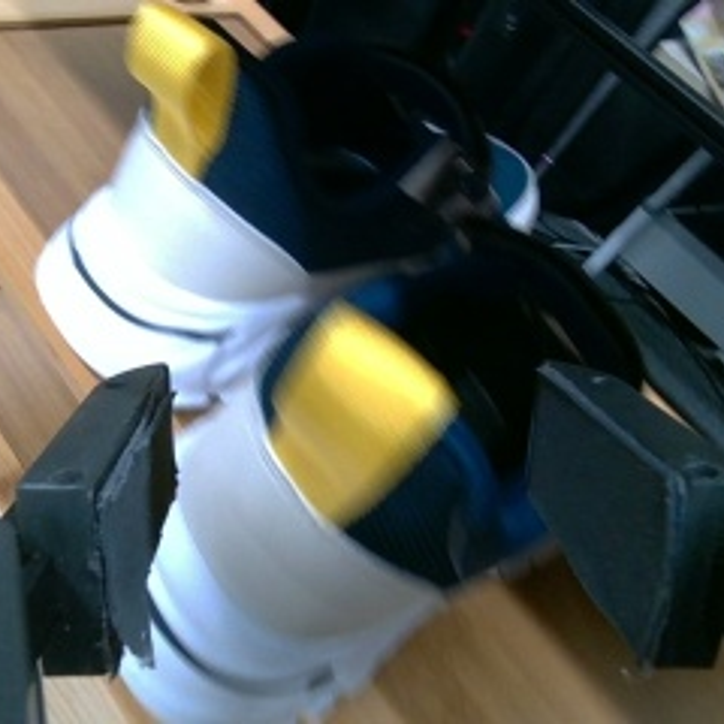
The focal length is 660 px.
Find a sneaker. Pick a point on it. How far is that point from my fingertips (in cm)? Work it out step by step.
Where the fingertips would meet: pixel (352, 400), depth ≈ 11.2 cm
Sneaker: pixel (303, 164), depth ≈ 19.0 cm
Ahead = object depth - fingertip depth = 19.0 - 11.2 = 7.8 cm
Right of the fingertips ≈ -0.8 cm
Down from the fingertips ≈ -6.4 cm
Total distance = √(ahead² + right² + down²) = √(7.8² + (-0.8)² + (-6.4)²) = 10.1 cm
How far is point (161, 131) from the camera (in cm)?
18.5
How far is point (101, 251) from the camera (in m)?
0.198
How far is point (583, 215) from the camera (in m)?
1.913
